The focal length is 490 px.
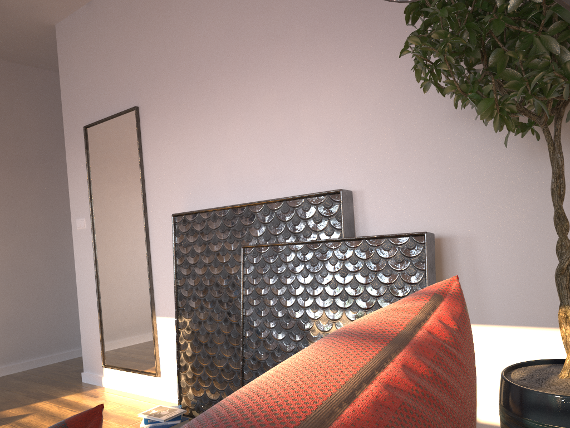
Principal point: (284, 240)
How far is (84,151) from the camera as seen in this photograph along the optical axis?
12.6 ft

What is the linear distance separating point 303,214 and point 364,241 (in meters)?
0.41

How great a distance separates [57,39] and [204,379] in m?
3.02

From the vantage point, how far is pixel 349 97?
7.70 ft

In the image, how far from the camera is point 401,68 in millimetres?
2181

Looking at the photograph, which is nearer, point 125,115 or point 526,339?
point 526,339

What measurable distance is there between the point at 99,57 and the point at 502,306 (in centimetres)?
322

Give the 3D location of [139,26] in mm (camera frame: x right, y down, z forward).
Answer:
(-977, -1444, 3320)

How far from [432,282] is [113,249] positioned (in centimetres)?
249

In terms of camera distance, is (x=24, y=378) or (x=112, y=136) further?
(x=24, y=378)

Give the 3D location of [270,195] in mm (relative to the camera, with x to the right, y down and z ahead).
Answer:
(-80, -250, 2688)

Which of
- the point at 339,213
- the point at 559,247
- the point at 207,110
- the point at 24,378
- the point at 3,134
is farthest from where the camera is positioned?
the point at 3,134

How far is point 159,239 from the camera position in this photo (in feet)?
10.9

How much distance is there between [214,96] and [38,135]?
9.16 ft

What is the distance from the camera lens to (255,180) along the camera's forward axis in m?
2.75

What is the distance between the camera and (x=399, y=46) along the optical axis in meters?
2.18

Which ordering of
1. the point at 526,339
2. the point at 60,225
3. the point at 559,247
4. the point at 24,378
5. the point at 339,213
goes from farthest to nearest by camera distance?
the point at 60,225, the point at 24,378, the point at 339,213, the point at 526,339, the point at 559,247

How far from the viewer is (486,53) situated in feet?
5.01

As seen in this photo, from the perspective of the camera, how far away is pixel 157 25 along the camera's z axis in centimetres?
321

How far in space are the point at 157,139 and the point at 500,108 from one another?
233 centimetres

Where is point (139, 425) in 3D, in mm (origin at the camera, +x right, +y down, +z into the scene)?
(-862, 1090, 2918)

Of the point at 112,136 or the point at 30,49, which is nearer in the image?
the point at 112,136

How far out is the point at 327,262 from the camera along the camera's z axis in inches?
89.4
